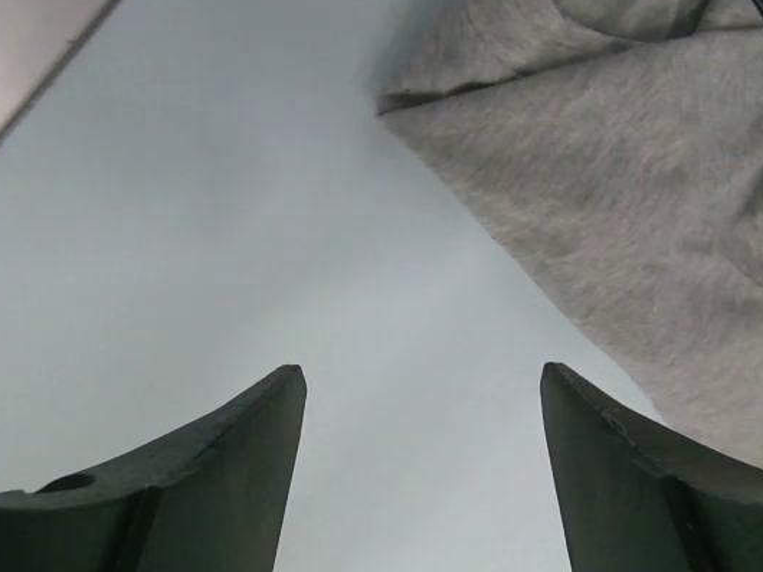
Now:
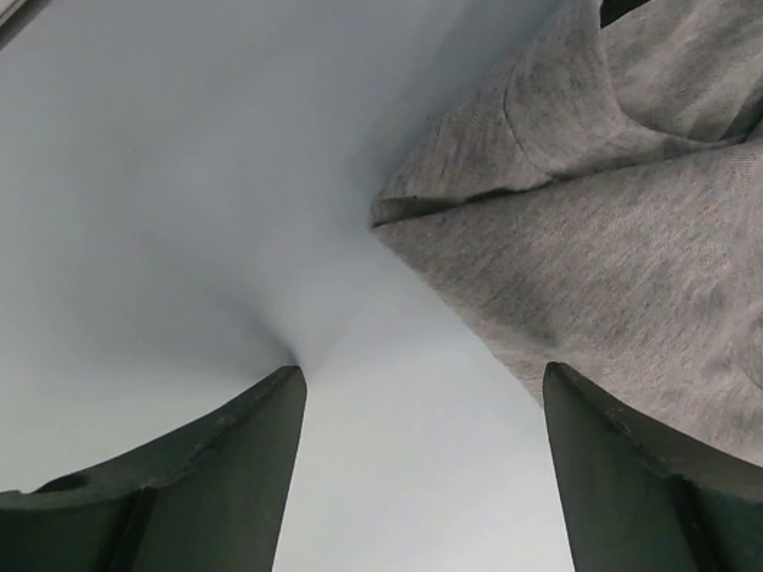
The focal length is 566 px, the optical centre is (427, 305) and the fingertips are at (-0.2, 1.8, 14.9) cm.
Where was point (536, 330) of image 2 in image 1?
[517, 197]
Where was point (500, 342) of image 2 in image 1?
[492, 217]
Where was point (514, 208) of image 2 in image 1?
[486, 96]
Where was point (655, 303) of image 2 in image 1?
[617, 173]
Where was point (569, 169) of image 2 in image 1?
[529, 65]
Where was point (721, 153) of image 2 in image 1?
[658, 45]
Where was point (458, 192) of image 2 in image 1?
[441, 84]
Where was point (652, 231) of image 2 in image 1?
[605, 111]
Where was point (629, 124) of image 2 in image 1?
[572, 24]
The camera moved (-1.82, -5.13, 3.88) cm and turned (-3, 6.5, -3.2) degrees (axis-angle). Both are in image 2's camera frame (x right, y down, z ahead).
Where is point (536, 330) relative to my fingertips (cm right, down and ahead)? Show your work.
Match in image 1: (517, 197)
Lens distortion: small
With the camera's turn undone = (517, 197) rotated by (3, -6.5, 3.2) degrees = (459, 171)
Shift in y = 171 − 330 = -159 px
Pixels from centre = 171 − 305 = -134 px
Depth = (focal length × move down − pixels from centre × move ahead) / shift = (566 × (-5.13) − (-134) × 3.88) / (-159) = (-2903.58 − (-519.92)) / (-159) = -2383.66 / (-159) = 15.0 cm
Right of the camera = (x − centre x) × depth / focal length = (536 − 427) × 15.0 / 566 = 2.9 cm
Down from the camera = (y − centre y) × depth / focal length = (330 − 305) × 15.0 / 566 = 0.7 cm
Offset = (right, down, depth) − fingertips = (2.9, 0.7, 15.0) − (-0.2, 1.8, 14.9) = (3.1, -1.1, 0.1) cm
Would the fingertips close on that exact spot? maybe
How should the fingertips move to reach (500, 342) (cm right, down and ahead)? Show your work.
Match in image 1: (492, 217)
Lens distortion: small
With the camera's turn undone = (492, 217) rotated by (3, -6.5, 3.2) degrees = (433, 189)
Shift in y = 189 − 342 = -153 px
Pixels from centre = 189 − 305 = -116 px
Depth = (focal length × move down − pixels from centre × move ahead) / shift = (566 × (-5.13) − (-116) × 3.88) / (-153) = (-2903.58 − (-450.08)) / (-153) = -2453.5 / (-153) = 16.0 cm
Right of the camera = (x − centre x) × depth / focal length = (500 − 427) × 16.0 / 566 = 2.1 cm
Down from the camera = (y − centre y) × depth / focal length = (342 − 305) × 16.0 / 566 = 1.0 cm
Offset = (right, down, depth) − fingertips = (2.1, 1.0, 16.0) − (-0.2, 1.8, 14.9) = (2.3, -0.8, 1.1) cm
Would the fingertips close on that exact spot? maybe
